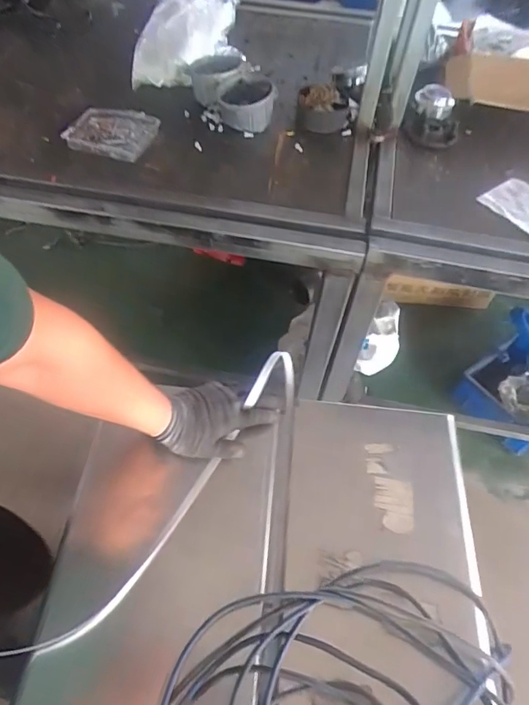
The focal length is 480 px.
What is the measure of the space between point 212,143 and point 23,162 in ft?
1.304

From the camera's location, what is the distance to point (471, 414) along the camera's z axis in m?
1.467

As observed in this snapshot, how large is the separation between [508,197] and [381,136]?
0.305 meters

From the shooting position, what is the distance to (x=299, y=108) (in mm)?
1123

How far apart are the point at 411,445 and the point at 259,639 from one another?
1.116 ft

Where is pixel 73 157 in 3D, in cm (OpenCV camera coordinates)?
(-40.9, -41.8, 103.0)

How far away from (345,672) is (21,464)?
958 millimetres

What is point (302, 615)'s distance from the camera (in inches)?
23.12

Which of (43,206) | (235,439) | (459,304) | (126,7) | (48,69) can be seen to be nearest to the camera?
(235,439)

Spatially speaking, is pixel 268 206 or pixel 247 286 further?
pixel 247 286

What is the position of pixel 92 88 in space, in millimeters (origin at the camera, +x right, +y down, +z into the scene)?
(-428, -657, 1197)

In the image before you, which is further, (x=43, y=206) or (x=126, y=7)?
(x=126, y=7)

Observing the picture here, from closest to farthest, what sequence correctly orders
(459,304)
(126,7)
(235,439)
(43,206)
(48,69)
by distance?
(235,439)
(43,206)
(48,69)
(126,7)
(459,304)

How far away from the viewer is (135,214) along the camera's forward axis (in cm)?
92.6

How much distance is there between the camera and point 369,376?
1471 mm

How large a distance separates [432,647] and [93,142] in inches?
42.43

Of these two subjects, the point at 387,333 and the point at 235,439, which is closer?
the point at 235,439

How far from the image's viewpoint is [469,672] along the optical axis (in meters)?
0.562

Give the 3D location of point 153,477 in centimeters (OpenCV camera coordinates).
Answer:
(-16.2, 18.3, 70.1)

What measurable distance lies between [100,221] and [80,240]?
1.088m

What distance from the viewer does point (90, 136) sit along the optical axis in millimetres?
1033

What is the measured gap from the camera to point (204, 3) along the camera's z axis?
4.390ft

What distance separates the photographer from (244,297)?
1853mm
